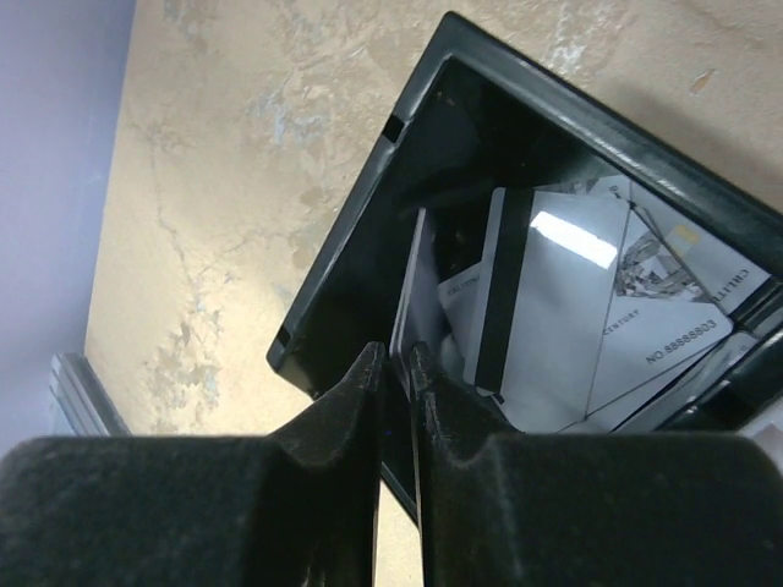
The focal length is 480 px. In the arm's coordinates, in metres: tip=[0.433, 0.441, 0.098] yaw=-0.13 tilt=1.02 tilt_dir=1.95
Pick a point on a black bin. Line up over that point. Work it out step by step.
Black bin: at (482, 119)
Going straight down, the gripper lands at: (498, 330)
Offset right in the image ≈ 0.018 m, ignoring height (the point only appears left of the landing spot because of the viewpoint)
Offset up in the image ≈ 0.073 m
Image right, in the arm's axes = (cos(yaw), sin(yaw)) = (cos(-0.13), sin(-0.13)) = (0.992, -0.130)
Image up, in the arm's axes = (-sin(yaw), cos(yaw)) = (0.130, 0.992)
Move = offset right × image right + offset up × image up = 0.018 × (0.992, -0.130) + 0.073 × (0.130, 0.992) = (0.027, 0.070) m
New position = tip + move = (0.433, 0.441) + (0.027, 0.070) = (0.460, 0.511) m
Distance to move = √(0.027² + 0.070²) = 0.075 m
Already lined up (within 0.02 m)? 0.075 ≥ 0.02, so no
